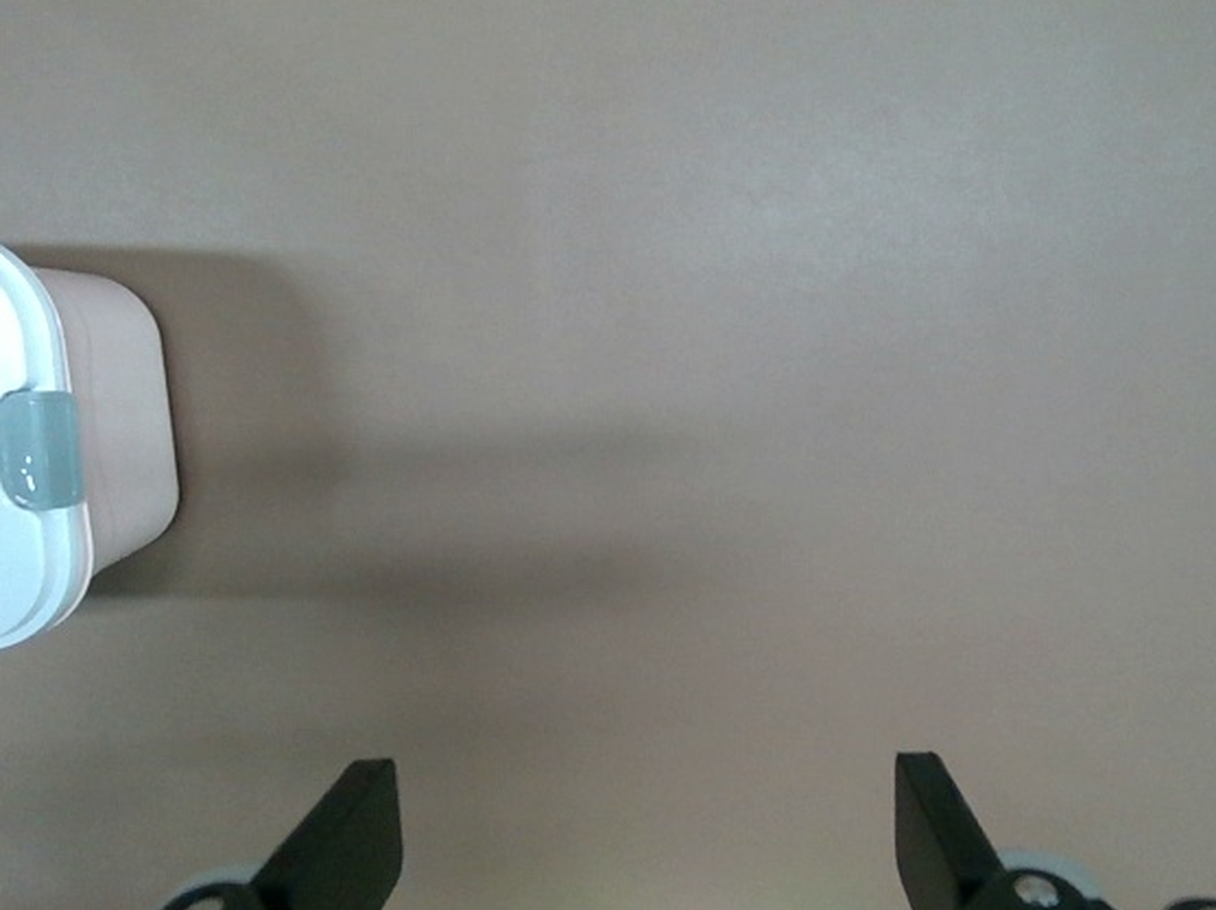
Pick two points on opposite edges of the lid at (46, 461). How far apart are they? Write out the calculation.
Real size ≈ 17.0 cm
Edge pixels: (46, 293), (46, 627)
Size in pixels = 627 − 293 = 334 px
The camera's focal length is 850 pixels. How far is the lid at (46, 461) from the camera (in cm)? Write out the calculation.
Distance = focal length × real size ÷ size in pixels = 850 × 17.0 ÷ 334 = 43.3 cm
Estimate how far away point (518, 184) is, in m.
0.574
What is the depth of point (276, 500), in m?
0.617
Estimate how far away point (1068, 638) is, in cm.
63.3
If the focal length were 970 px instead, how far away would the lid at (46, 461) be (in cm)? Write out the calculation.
Distance = focal length × real size ÷ size in pixels = 970 × 17.0 ÷ 334 = 49.4 cm
